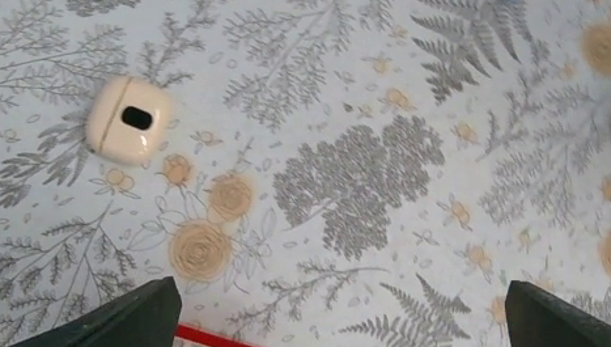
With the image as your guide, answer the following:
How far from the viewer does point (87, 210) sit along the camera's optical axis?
0.365 meters

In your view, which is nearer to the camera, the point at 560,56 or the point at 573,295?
the point at 573,295

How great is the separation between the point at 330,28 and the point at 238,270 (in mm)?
187

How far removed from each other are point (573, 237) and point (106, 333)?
402 millimetres

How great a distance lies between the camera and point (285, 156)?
39.5 centimetres

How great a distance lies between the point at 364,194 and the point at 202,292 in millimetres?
130

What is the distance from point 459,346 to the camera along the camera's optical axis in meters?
0.389

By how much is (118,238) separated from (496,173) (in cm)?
27.4

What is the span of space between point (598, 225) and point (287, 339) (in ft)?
0.860

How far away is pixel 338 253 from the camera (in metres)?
0.388

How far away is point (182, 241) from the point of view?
14.61 inches

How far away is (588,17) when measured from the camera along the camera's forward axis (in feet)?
1.532

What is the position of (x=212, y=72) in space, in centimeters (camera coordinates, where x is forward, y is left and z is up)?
(39.9, 6.3, 6.8)

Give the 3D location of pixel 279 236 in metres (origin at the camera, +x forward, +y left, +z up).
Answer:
(0.383, 0.017, -0.043)

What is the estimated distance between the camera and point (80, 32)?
0.388 m

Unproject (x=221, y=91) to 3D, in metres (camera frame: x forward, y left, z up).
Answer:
(0.397, 0.056, 0.055)

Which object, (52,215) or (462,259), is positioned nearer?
(52,215)

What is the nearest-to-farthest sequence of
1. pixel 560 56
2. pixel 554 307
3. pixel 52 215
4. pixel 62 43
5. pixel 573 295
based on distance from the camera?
1. pixel 554 307
2. pixel 52 215
3. pixel 62 43
4. pixel 573 295
5. pixel 560 56

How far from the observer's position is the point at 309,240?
386 mm

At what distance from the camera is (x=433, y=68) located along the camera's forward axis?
43.1 cm

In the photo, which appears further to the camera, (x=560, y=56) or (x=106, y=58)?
(x=560, y=56)

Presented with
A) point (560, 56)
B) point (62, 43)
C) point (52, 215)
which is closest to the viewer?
point (52, 215)

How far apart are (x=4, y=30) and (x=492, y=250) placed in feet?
1.192
